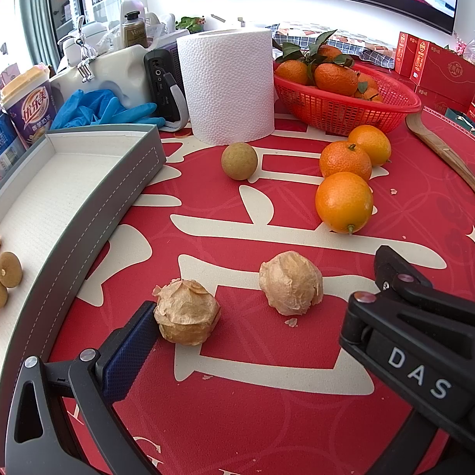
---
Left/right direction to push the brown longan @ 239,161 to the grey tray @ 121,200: left.
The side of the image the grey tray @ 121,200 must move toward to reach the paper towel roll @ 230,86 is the right.
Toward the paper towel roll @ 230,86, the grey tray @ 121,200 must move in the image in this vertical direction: up.
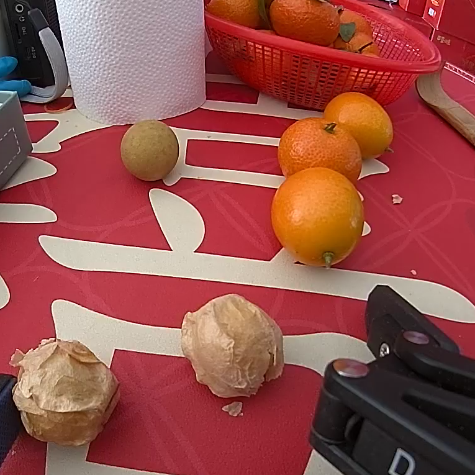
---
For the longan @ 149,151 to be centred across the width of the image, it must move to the right.
